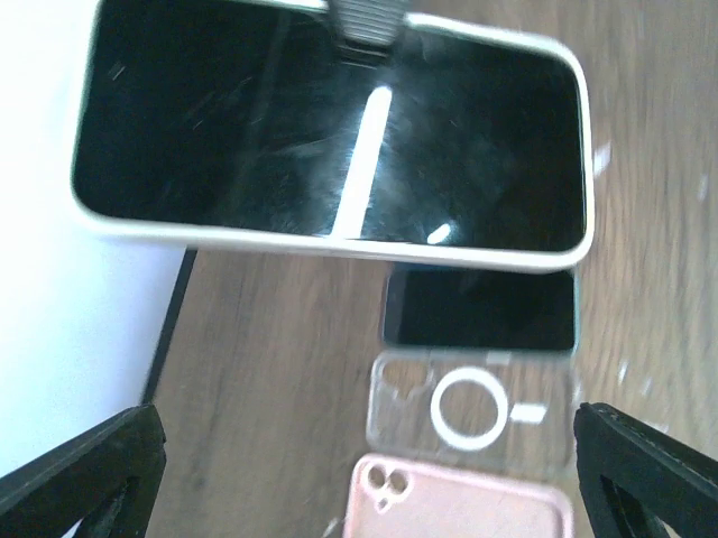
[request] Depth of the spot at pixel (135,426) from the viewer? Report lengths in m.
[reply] 0.08 m
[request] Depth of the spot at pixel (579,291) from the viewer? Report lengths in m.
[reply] 0.32 m
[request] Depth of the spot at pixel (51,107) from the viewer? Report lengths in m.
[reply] 0.40 m
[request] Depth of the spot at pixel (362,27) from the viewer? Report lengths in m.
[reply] 0.12 m
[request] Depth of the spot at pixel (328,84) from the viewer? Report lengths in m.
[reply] 0.12 m
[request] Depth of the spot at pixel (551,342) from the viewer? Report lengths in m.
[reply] 0.31 m
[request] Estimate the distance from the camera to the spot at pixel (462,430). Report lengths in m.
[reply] 0.32 m
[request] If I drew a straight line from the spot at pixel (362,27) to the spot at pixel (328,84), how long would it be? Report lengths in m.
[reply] 0.02 m
